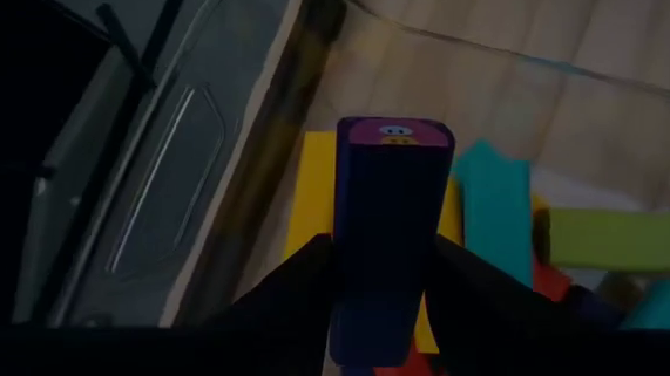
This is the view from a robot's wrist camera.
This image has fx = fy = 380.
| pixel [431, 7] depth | 0.212m |
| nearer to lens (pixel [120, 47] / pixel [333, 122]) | pixel [333, 122] |
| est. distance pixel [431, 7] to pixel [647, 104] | 0.119m |
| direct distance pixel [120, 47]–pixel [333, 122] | 1.492m |
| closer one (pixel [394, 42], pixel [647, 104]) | pixel [647, 104] |
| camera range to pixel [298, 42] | 0.214m |
